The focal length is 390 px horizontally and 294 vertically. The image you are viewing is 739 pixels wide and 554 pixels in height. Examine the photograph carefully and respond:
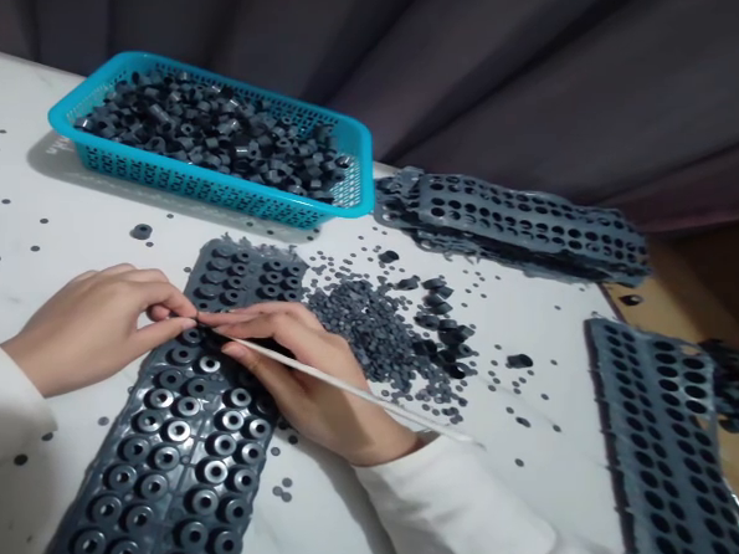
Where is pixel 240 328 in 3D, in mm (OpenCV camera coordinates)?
(-73, 42, 225)

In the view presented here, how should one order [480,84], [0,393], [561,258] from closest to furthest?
[0,393]
[480,84]
[561,258]

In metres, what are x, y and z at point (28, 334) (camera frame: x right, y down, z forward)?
(-0.168, 0.043, 0.156)

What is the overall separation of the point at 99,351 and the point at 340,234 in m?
0.28

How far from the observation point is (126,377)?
212mm

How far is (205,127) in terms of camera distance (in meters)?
0.32

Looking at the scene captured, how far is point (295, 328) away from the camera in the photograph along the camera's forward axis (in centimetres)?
22.6

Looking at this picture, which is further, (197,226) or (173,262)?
(197,226)

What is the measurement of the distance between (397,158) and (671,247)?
1.425 feet

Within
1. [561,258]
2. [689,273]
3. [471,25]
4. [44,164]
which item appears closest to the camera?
[44,164]

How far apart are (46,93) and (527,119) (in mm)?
516

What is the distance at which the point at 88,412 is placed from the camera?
0.19 m

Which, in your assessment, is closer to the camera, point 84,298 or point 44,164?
point 84,298

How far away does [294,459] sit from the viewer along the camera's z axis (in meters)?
0.25

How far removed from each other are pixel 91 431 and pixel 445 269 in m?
0.37

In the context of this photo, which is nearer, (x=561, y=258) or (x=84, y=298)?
(x=84, y=298)

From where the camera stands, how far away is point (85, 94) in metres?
0.25

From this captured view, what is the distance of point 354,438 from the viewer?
23.6 cm

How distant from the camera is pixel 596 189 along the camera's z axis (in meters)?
0.61

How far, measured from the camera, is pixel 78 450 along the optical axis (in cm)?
17.7

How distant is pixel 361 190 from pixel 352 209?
0.03m

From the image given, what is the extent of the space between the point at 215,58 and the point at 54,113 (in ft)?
0.71

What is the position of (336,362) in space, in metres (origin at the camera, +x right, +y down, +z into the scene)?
(-0.020, 0.065, 0.237)
